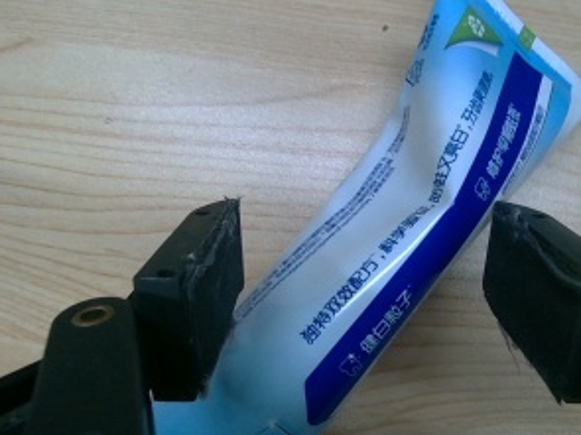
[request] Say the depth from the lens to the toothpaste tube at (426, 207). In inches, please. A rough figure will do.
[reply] approx. 4 in
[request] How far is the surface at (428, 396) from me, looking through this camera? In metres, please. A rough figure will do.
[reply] approx. 0.12 m
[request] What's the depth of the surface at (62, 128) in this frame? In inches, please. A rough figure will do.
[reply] approx. 6 in
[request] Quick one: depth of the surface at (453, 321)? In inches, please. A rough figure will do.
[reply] approx. 5 in
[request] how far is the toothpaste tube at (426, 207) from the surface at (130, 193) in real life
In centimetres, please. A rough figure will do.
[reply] approx. 9 cm
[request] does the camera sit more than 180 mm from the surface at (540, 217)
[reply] no
